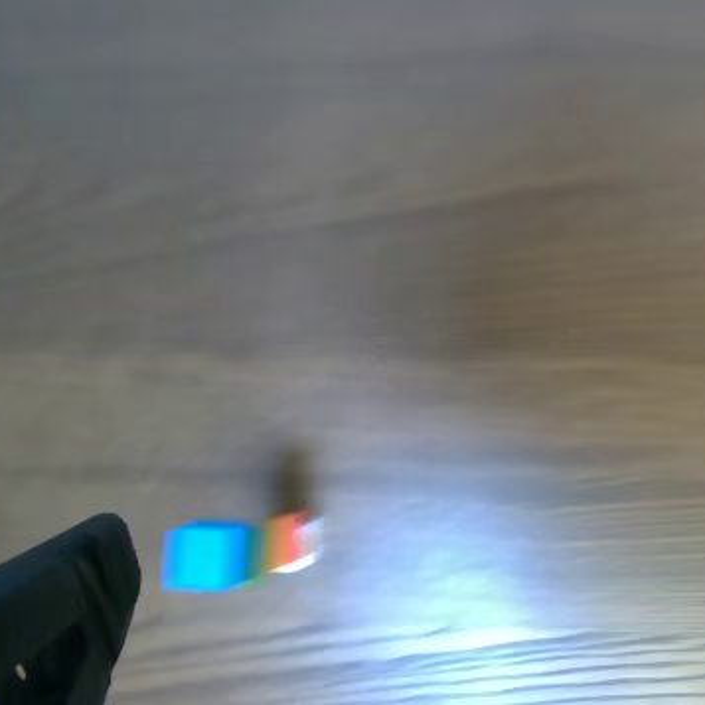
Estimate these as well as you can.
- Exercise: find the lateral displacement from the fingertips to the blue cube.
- 4.0 in left
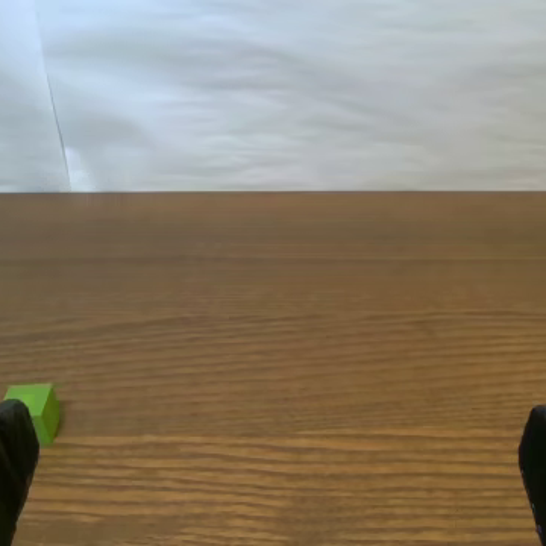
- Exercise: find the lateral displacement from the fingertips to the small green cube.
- 5.8 in left
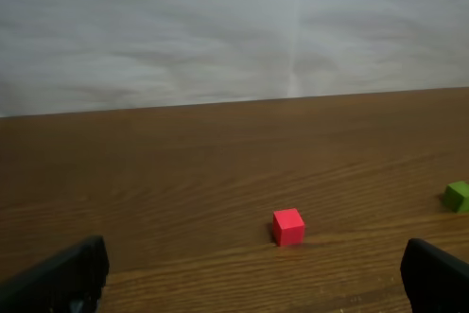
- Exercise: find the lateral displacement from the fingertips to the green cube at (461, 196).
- 9.4 in right
